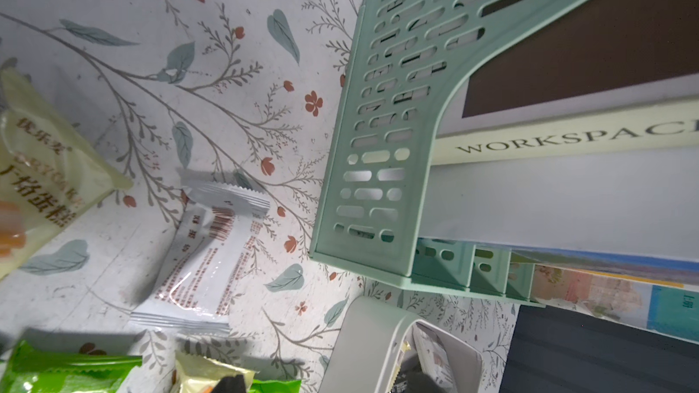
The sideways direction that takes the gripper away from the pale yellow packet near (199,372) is right.
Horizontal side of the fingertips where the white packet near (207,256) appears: left
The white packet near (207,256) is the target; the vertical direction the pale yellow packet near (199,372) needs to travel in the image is up.
